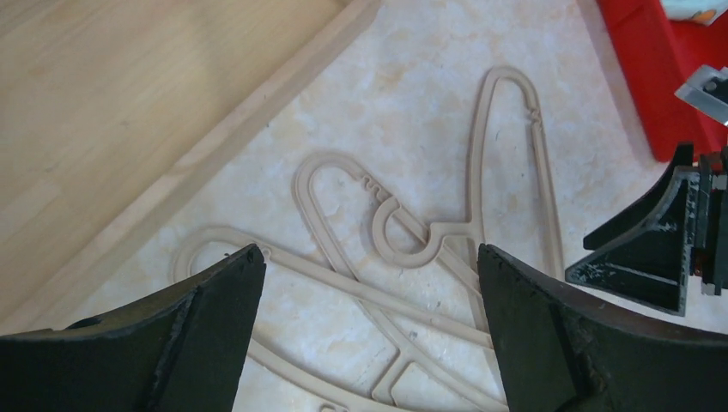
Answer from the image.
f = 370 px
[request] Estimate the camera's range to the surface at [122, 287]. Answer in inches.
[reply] About 12.9 inches
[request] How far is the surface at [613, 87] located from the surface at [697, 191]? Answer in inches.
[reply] About 14.1 inches
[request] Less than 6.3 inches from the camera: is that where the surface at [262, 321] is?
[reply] No
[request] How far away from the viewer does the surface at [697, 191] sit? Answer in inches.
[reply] About 9.0 inches
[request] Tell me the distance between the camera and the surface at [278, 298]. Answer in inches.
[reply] About 14.1 inches
